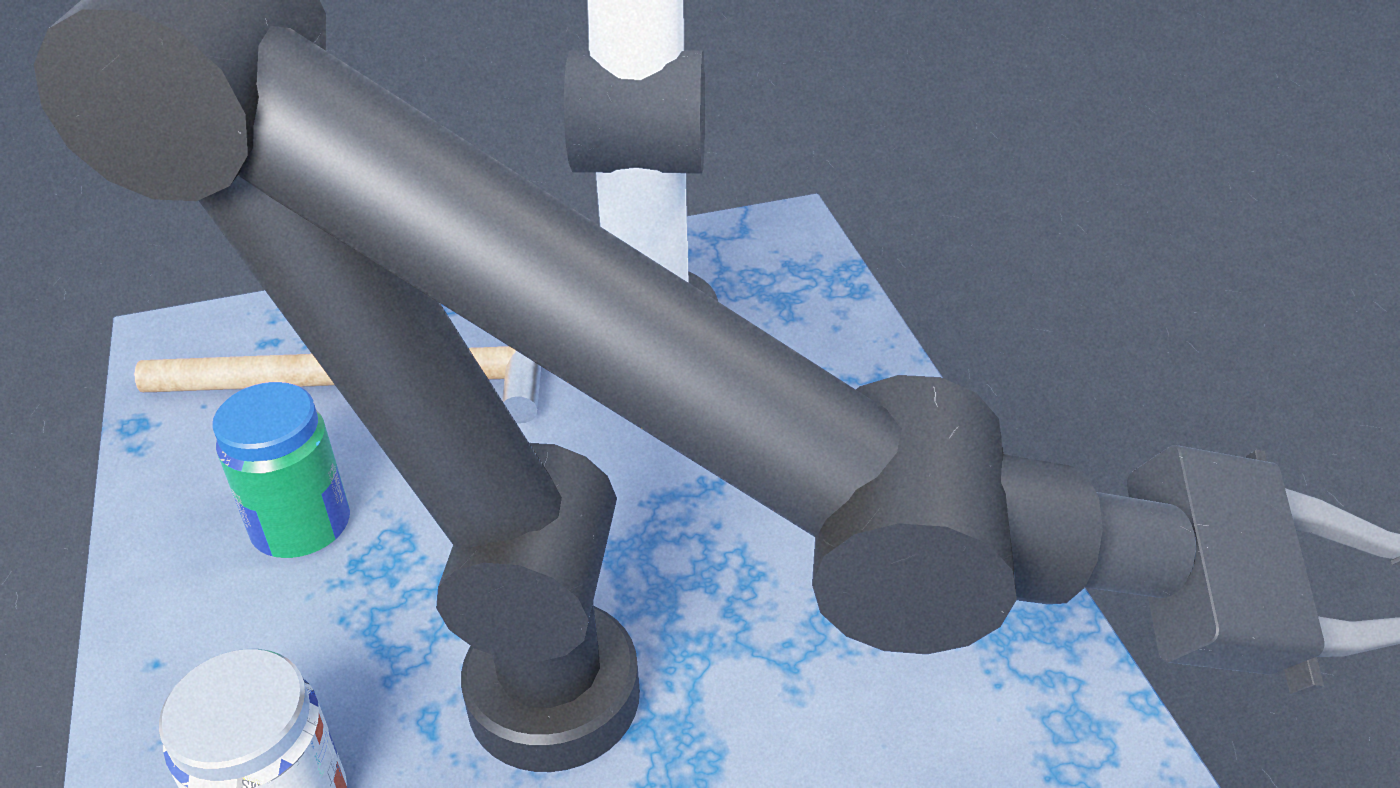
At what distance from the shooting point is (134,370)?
97.3cm

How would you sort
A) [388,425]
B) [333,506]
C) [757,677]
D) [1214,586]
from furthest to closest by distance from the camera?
[333,506]
[757,677]
[388,425]
[1214,586]

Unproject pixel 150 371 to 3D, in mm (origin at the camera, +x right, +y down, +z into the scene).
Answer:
(-414, -17, 935)

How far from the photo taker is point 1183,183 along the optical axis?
244.8 cm

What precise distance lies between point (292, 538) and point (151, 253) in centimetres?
174.1

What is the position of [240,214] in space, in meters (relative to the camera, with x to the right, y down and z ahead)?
(-0.181, -0.071, 0.489)

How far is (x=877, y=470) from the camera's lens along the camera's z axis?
0.477 meters

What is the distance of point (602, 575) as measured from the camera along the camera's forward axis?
808mm

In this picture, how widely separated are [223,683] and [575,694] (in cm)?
18.5

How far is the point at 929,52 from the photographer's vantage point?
2891 mm

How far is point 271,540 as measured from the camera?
31.73 inches

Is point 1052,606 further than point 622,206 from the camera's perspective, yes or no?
No

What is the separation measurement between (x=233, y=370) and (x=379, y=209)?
20.98 inches

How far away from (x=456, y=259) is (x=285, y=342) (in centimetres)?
58.6

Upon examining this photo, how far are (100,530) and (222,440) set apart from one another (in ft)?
0.521

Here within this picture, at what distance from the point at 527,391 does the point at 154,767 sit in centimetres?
34.8

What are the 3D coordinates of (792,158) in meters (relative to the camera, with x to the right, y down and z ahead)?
(0.190, -0.483, 2.545)

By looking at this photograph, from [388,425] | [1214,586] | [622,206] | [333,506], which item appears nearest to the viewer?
[1214,586]

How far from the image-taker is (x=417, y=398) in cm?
55.0

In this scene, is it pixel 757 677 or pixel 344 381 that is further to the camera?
pixel 757 677

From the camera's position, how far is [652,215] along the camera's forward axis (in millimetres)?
882

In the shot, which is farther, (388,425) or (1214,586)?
(388,425)

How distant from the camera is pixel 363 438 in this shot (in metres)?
0.910
